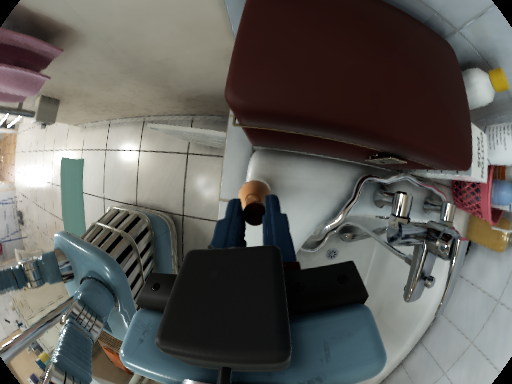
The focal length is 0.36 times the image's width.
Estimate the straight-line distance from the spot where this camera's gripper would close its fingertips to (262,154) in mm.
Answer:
155

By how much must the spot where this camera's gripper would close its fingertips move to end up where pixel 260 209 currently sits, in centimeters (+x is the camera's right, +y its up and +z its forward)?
(0.5, 0.1, -0.7)

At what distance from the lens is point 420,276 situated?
0.193 metres

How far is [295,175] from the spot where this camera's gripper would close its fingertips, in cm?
15.5

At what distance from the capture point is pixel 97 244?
535mm

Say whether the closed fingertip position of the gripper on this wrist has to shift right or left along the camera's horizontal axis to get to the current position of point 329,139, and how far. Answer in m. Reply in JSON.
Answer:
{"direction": "right", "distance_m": 0.069}

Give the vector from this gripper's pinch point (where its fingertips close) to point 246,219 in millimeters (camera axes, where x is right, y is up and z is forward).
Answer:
(-7, -7, -5)

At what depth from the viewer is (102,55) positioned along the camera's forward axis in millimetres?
222

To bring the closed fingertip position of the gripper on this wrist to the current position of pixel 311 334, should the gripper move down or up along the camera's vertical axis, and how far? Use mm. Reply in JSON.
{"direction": "down", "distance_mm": 28}

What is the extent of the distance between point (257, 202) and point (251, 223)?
0.018 meters

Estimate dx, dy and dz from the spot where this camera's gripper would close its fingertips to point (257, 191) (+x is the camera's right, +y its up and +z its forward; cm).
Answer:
(0.3, 1.6, 4.0)

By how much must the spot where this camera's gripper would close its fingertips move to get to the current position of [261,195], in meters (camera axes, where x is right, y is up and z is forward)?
(0.007, 0.012, 0.040)

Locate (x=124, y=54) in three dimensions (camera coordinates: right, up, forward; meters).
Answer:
(-0.288, 0.301, 0.246)

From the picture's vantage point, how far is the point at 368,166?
0.938ft

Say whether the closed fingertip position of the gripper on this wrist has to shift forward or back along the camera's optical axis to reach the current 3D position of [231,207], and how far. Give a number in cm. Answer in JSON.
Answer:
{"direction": "back", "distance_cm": 1.9}

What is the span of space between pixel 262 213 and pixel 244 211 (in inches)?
0.59

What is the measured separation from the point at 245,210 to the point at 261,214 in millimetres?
14

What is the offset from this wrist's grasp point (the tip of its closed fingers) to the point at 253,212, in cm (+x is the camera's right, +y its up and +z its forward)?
(-0.1, -0.1, -0.6)

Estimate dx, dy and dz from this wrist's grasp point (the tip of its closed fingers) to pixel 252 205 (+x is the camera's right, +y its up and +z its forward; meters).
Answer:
(-0.002, 0.005, -0.007)

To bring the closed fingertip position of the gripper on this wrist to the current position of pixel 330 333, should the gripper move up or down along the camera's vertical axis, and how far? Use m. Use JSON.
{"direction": "down", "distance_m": 0.028}
